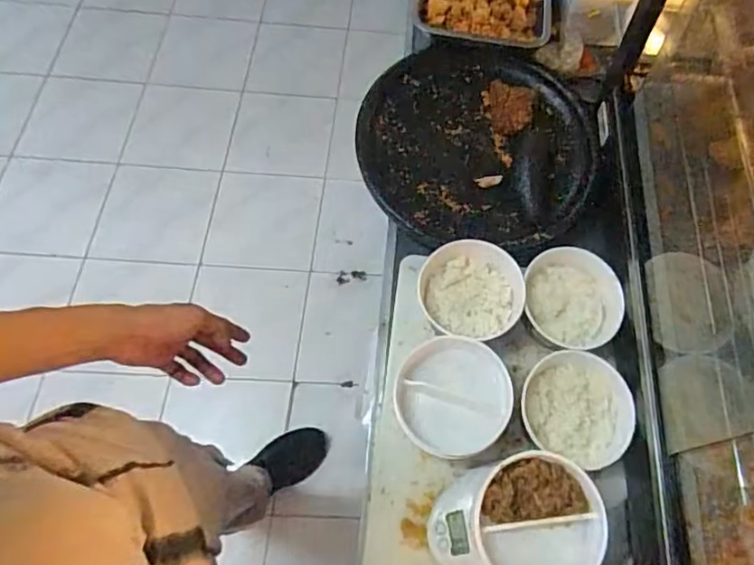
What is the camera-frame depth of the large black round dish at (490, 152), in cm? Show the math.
Edges: (355, 152), (599, 152)
True size across the line of sight ~ 35.0 cm
Size in pixels = 599 - 355 = 244 px
Focal length ~ 590 px
Depth = focal length * true size / size in pixels = 590 * 35.0 / 244 = 84.6 cm
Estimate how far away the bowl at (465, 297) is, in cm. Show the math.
Edges: (417, 291), (525, 291)
True size across the line of sight ~ 13.4 cm
Size in pixels = 525 - 417 = 108 px
Depth = focal length * true size / size in pixels = 590 * 13.4 / 108 = 73.2 cm
